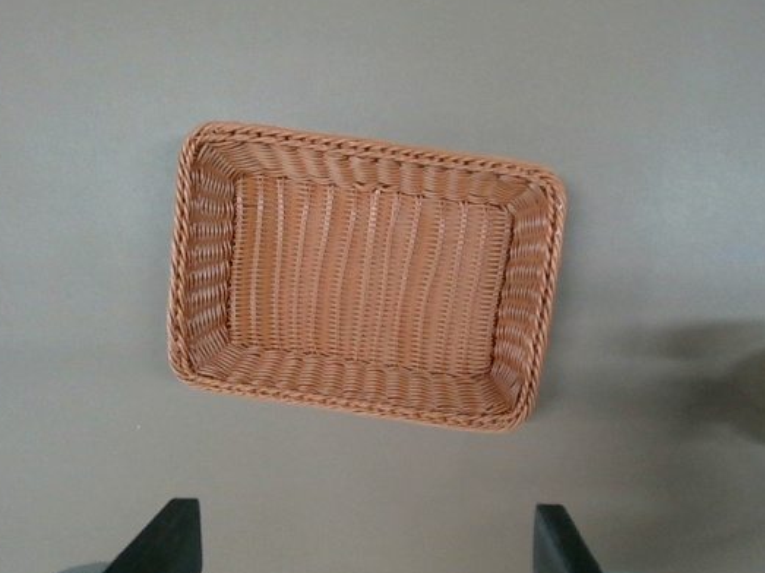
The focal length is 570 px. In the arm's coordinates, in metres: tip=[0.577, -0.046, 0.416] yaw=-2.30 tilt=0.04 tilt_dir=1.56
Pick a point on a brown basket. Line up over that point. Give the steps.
Brown basket: pixel (364, 276)
Where the gripper would land: (407, 334)
Error right in the image ≈ -0.042 m
Error up in the image ≈ 0.059 m
Image right, in the arm's axes = (cos(yaw), sin(yaw)) = (cos(-2.30), sin(-2.30)) = (-0.666, -0.746)
Image up, in the arm's axes = (-sin(yaw), cos(yaw)) = (0.746, -0.666)
Move = error right × image right + error up × image up = -0.042 × (-0.666, -0.746) + 0.059 × (0.746, -0.666) = (0.072, -0.008) m
New position = tip + move = (0.577, -0.046) + (0.072, -0.008) = (0.649, -0.054) m
Length of the move = √(0.072² + (-0.008)²) = 0.072 m
Lined up to begin with (within 0.02 m)? 0.072 ≥ 0.02, so no
